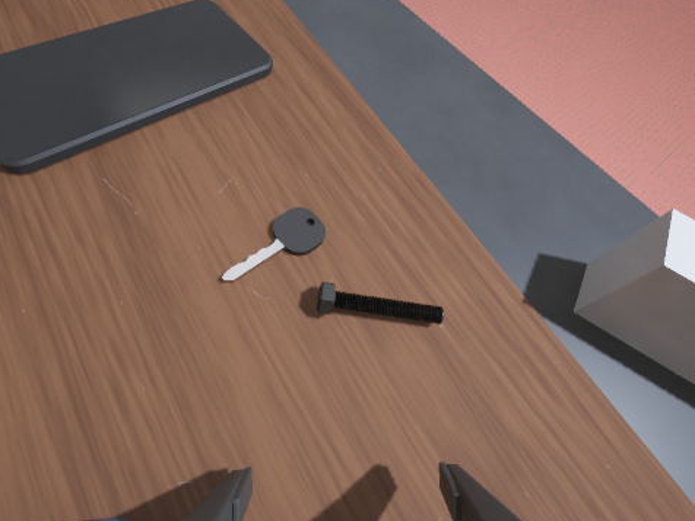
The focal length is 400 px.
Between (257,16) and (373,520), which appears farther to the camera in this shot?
(257,16)

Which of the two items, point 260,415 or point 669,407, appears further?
point 669,407

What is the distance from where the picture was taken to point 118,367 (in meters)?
0.147

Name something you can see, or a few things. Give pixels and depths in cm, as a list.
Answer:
- bolt (375, 305): 16.9 cm
- key (286, 238): 18.1 cm
- phone (108, 82): 19.8 cm

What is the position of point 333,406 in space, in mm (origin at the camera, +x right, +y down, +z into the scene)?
(-5, 56, 155)

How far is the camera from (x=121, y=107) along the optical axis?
0.192 m

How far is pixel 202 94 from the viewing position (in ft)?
0.683

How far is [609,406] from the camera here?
0.178 m

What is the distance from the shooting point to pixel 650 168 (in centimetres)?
170.6

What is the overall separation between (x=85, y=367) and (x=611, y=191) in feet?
0.936

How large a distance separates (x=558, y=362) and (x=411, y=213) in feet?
0.318

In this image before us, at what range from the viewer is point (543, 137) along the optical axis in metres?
0.257

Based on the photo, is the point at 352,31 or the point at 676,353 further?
the point at 352,31

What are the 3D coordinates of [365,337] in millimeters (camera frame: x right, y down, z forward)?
(8, 33, 171)

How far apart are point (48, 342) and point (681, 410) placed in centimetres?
26.7

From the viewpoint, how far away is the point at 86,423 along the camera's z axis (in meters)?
0.137

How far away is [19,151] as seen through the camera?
0.561 feet

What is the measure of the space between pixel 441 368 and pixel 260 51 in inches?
7.76
